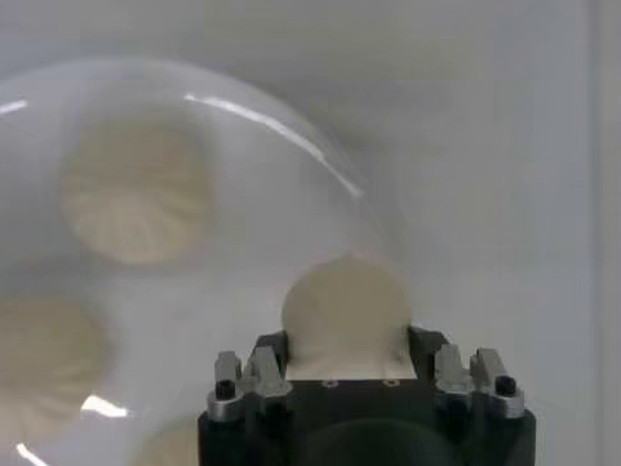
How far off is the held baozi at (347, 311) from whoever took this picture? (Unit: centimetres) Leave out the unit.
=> 21.5
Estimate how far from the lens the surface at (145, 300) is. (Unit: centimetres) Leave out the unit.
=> 26.4
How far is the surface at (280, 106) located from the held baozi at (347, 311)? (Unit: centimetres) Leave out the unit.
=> 13.4
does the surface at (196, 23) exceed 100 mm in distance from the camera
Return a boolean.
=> true
